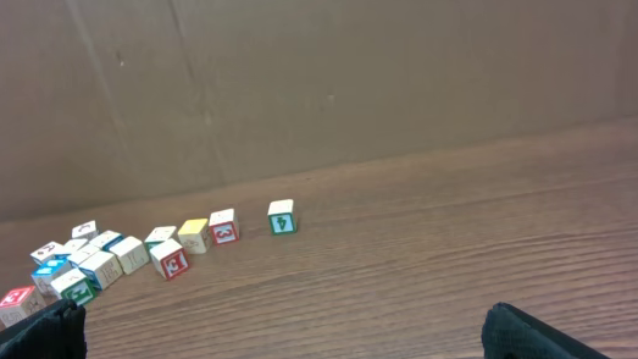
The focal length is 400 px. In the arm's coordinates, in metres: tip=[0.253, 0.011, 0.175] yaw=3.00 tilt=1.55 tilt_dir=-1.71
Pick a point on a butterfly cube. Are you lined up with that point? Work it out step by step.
Butterfly cube: at (22, 302)
Spot straight below the gripper: below the image
Offset right in the image: about -0.322 m
Offset up in the image: about 0.240 m
Image right, in the arm's axes = (cos(yaw), sin(yaw)) = (cos(3.00), sin(3.00)) = (-0.990, 0.141)
Image up, in the arm's axes = (-sin(yaw), cos(yaw)) = (-0.141, -0.990)
Move = offset right * image right + offset up * image up = -0.322 * (-0.990, 0.141) + 0.240 * (-0.141, -0.990) = (0.285, -0.283) m
Goal = tip + move = (0.253, 0.011) + (0.285, -0.283) = (0.538, -0.272) m
Distance to move = sqrt(0.285^2 + (-0.283)^2) = 0.402 m
Lined up (within 0.02 m)? 0.402 >= 0.02, so no
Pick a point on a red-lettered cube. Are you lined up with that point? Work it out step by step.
Red-lettered cube: at (168, 253)
Spot straight below the gripper: below the image
Offset right in the image: about -0.175 m
Offset up in the image: about 0.287 m
Image right, in the arm's axes = (cos(yaw), sin(yaw)) = (cos(3.00), sin(3.00)) = (-0.990, 0.141)
Image up, in the arm's axes = (-sin(yaw), cos(yaw)) = (-0.141, -0.990)
Move = offset right * image right + offset up * image up = -0.175 * (-0.990, 0.141) + 0.287 * (-0.141, -0.990) = (0.133, -0.309) m
Goal = tip + move = (0.253, 0.011) + (0.133, -0.309) = (0.386, -0.298) m
Distance to move = sqrt(0.133^2 + (-0.309)^2) = 0.336 m
Lined up (within 0.02 m)? 0.336 >= 0.02, so no
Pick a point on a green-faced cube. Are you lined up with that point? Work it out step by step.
Green-faced cube: at (282, 221)
Spot straight below the gripper: below the image
Offset right in the image: about -0.052 m
Offset up in the image: about 0.336 m
Image right, in the arm's axes = (cos(yaw), sin(yaw)) = (cos(3.00), sin(3.00)) = (-0.990, 0.141)
Image up, in the arm's axes = (-sin(yaw), cos(yaw)) = (-0.141, -0.990)
Move = offset right * image right + offset up * image up = -0.052 * (-0.990, 0.141) + 0.336 * (-0.141, -0.990) = (0.004, -0.340) m
Goal = tip + move = (0.253, 0.011) + (0.004, -0.340) = (0.257, -0.329) m
Distance to move = sqrt(0.004^2 + (-0.340)^2) = 0.340 m
Lined up (within 0.02 m)? 0.340 >= 0.02, so no
